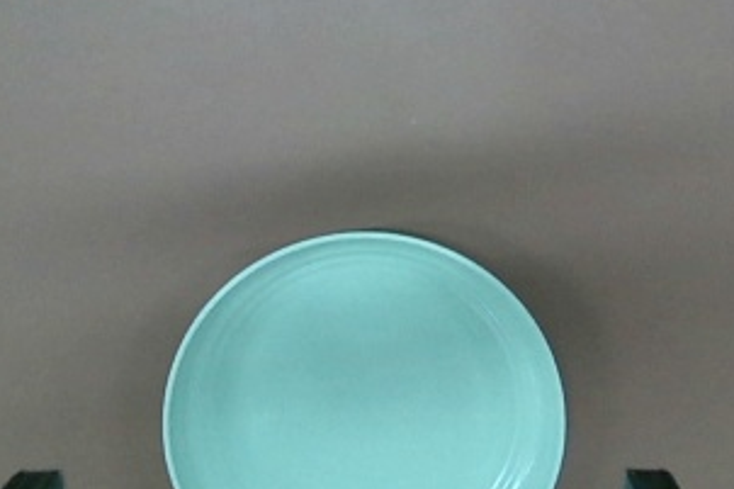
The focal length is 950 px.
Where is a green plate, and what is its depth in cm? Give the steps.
Pixel: (363, 429)
Edge pixels: (164, 424), (565, 424)
Size in pixels = 565 - 164 = 401 px
True size ~ 19.7 cm
Depth = focal length * true size / size in pixels = 950 * 19.7 / 401 = 46.7 cm
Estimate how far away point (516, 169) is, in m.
0.47
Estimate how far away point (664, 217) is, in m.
0.48
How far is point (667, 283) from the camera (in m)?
0.48
